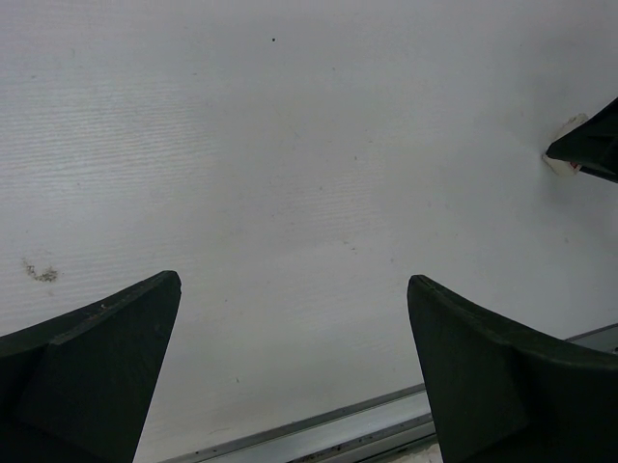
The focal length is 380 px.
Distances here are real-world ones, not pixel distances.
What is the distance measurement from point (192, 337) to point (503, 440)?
22.2 centimetres

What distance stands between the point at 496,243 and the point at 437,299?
26.2 cm

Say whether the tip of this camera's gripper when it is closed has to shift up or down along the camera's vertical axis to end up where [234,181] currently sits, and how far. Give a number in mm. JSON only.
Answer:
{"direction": "up", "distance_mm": 58}

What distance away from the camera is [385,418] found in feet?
1.019

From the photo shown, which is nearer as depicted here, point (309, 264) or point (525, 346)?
point (525, 346)

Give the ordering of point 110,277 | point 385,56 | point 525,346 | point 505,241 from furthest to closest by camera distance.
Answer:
point 505,241, point 385,56, point 110,277, point 525,346

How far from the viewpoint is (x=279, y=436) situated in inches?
11.20

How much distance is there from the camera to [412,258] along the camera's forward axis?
0.315 meters

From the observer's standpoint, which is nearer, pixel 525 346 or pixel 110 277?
pixel 525 346

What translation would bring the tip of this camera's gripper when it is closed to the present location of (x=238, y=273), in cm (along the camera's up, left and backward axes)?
(-0.9, 4.3, -12.4)

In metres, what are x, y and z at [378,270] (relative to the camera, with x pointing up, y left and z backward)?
(-0.027, -0.059, -0.305)

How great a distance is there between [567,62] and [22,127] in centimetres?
47.9

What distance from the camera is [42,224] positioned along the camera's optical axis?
9.43 inches

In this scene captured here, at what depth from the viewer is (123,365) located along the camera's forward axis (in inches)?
4.14

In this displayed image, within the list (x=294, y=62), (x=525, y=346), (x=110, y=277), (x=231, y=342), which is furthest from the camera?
(x=294, y=62)

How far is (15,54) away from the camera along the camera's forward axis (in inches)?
9.46

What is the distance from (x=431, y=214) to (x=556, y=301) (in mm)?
160

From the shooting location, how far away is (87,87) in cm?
25.1

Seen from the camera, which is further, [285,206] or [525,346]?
[285,206]

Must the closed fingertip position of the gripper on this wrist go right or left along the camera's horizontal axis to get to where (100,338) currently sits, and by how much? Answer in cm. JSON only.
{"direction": "left", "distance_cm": 4.6}

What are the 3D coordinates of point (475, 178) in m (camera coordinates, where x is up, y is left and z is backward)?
(0.053, -0.153, -0.337)

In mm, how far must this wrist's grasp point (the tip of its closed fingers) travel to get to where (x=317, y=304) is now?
145

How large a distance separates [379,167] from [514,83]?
0.559 feet

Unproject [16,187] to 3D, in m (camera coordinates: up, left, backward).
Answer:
(0.032, 0.183, -0.237)

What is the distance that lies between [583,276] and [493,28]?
0.840 feet

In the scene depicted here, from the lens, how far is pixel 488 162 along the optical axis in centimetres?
34.2

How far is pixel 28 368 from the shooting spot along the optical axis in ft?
0.228
